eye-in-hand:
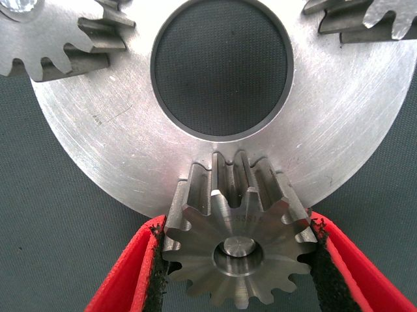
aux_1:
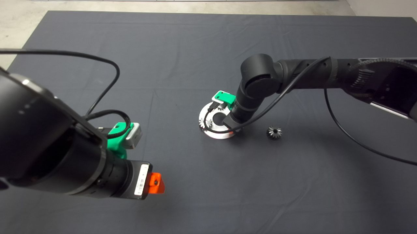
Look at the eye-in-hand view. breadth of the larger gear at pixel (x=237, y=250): 1.8 inches
